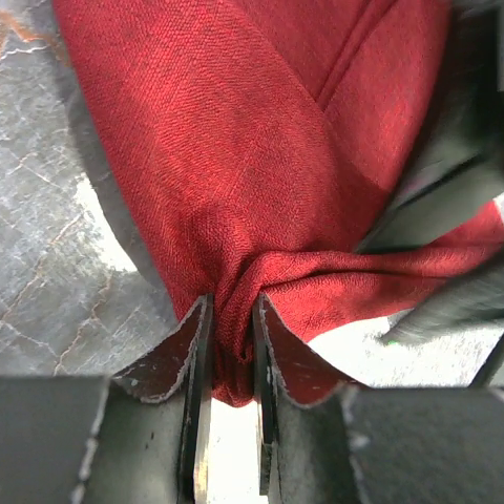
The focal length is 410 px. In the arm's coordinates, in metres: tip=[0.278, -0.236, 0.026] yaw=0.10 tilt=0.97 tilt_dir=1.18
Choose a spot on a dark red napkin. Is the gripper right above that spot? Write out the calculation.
Dark red napkin: pixel (258, 123)
Where the gripper would land: (233, 305)
Error right in the picture ≈ 0.019 m
Error up in the picture ≈ 0.069 m
Picture right, in the arm's axes = (cos(yaw), sin(yaw)) = (cos(0.10), sin(0.10)) = (0.995, 0.100)
Picture up, in the arm's axes = (-sin(yaw), cos(yaw)) = (-0.100, 0.995)
Move = error right × picture right + error up × picture up = 0.019 × (0.995, 0.100) + 0.069 × (-0.100, 0.995) = (0.012, 0.071) m
Target = tip + move = (0.278, -0.236) + (0.012, 0.071) = (0.290, -0.165) m
Distance to move = √(0.012² + 0.071²) = 0.072 m
Lined up (within 0.02 m)? 0.072 ≥ 0.02, so no
